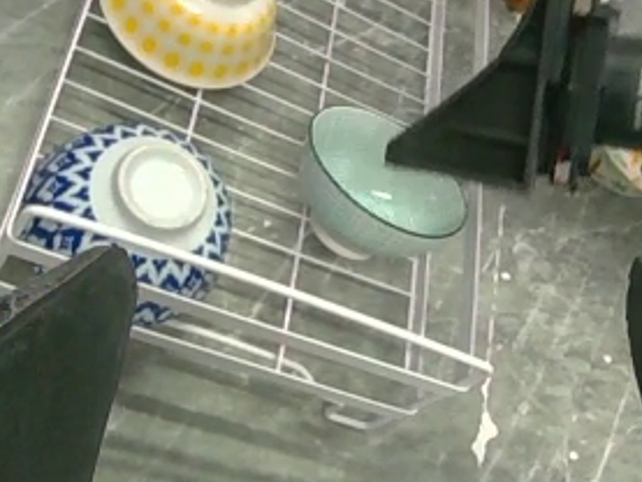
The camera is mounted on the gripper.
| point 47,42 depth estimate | 59 cm |
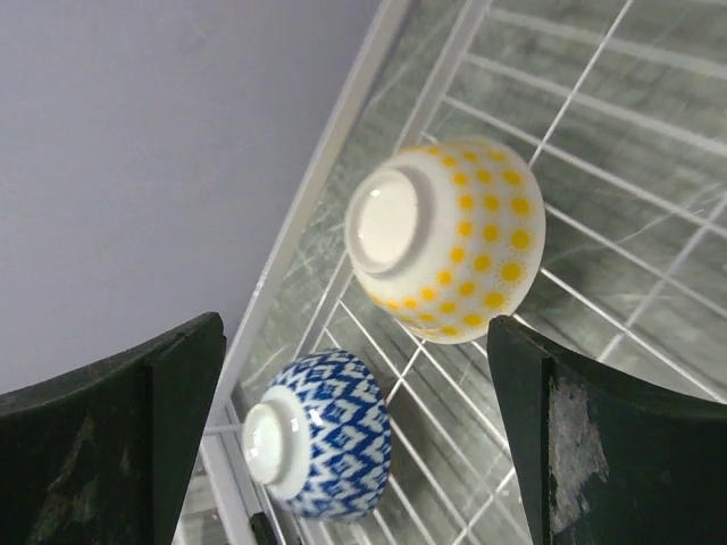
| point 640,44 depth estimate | 24 cm |
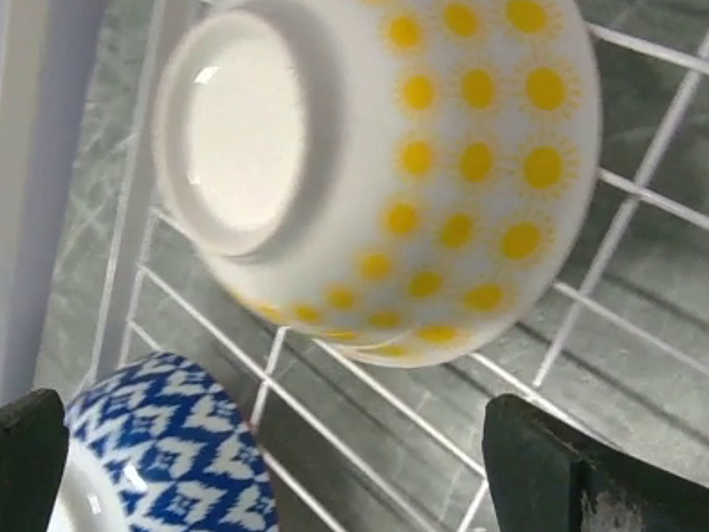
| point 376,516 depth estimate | 27 cm |
